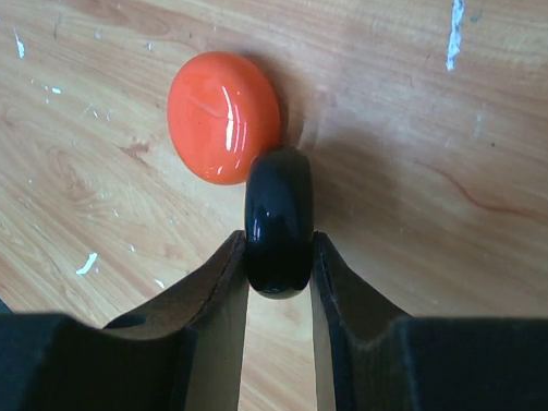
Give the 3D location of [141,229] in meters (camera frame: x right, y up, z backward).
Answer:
(-0.070, -0.012, -0.229)

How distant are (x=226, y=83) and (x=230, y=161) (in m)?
0.027

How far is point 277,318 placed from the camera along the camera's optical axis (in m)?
0.185

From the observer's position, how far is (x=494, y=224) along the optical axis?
0.121m

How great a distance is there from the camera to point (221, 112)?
0.146 meters

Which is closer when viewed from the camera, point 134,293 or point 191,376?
point 191,376

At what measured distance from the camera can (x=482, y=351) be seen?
3.2 centimetres

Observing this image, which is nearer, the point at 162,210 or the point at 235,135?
the point at 235,135

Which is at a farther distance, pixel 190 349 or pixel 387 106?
pixel 387 106

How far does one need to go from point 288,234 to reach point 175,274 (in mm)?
118

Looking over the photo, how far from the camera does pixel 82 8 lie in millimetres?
213

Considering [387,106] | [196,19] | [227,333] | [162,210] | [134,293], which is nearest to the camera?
[227,333]

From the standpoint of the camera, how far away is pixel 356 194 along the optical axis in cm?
14.6

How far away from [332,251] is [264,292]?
0.024 meters

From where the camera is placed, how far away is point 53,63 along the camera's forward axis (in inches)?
9.47

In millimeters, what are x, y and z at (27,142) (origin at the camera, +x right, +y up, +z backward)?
(-160, 41, -282)

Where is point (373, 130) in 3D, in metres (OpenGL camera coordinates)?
(0.033, 0.025, -0.137)

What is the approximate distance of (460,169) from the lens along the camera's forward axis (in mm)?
123

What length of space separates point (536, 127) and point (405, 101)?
37 mm

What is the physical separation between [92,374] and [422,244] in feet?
0.377

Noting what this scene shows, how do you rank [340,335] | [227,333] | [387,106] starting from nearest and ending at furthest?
[340,335], [227,333], [387,106]

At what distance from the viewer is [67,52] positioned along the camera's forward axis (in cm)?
23.0

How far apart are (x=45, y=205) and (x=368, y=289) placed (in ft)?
0.853
